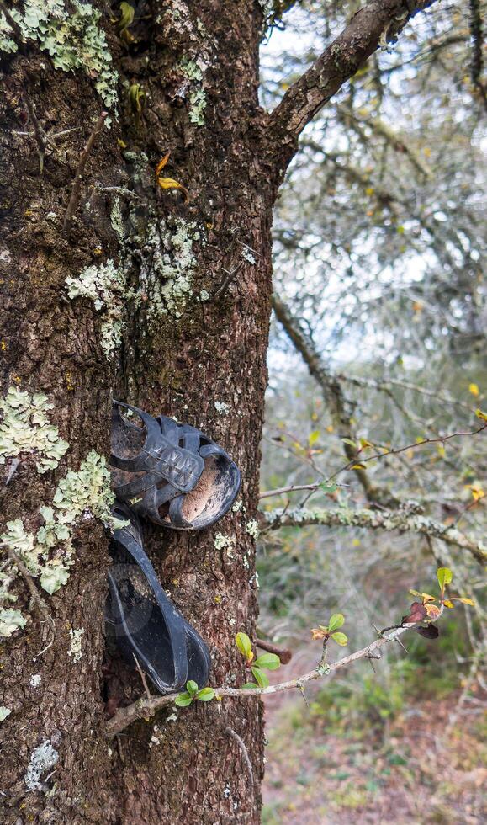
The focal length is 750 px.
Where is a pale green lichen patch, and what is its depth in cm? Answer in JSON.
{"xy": [169, 268], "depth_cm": 70.4}
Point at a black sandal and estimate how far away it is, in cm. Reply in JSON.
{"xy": [150, 615], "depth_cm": 68.6}
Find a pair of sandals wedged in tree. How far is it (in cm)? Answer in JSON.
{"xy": [172, 502], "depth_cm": 65.8}
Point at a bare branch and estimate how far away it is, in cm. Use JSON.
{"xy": [247, 693], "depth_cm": 63.4}
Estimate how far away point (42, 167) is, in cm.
60.0
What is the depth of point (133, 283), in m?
0.71
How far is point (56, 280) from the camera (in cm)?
60.9
